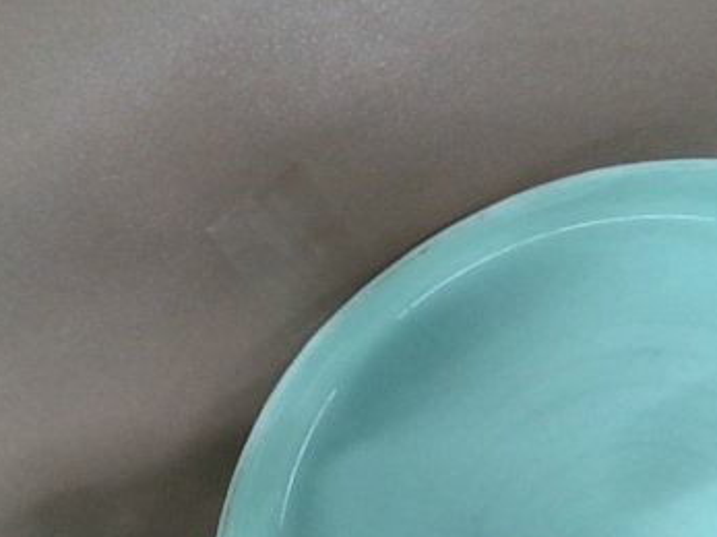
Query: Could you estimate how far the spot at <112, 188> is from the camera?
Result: 15.5 centimeters
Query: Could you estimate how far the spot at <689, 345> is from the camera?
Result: 16.5 centimeters
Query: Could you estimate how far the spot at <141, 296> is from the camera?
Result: 16.0 centimeters
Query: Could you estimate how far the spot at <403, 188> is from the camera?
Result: 15.8 centimeters
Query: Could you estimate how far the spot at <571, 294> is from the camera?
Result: 16.1 centimeters
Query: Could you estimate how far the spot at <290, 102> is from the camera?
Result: 15.4 centimeters
